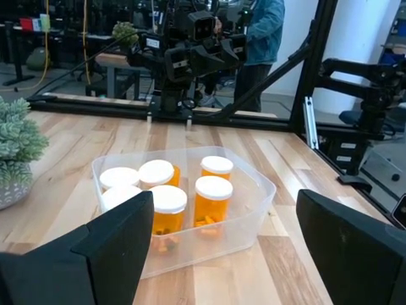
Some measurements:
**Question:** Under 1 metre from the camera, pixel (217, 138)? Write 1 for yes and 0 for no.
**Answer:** 1

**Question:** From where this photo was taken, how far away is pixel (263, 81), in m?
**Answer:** 0.745 metres.

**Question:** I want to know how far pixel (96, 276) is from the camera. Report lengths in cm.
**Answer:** 6.3 centimetres.

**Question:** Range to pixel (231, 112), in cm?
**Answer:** 78.7 centimetres.

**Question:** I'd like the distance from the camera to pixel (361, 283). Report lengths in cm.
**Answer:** 6.9 centimetres.

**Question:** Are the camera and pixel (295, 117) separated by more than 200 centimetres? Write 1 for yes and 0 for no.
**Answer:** 0

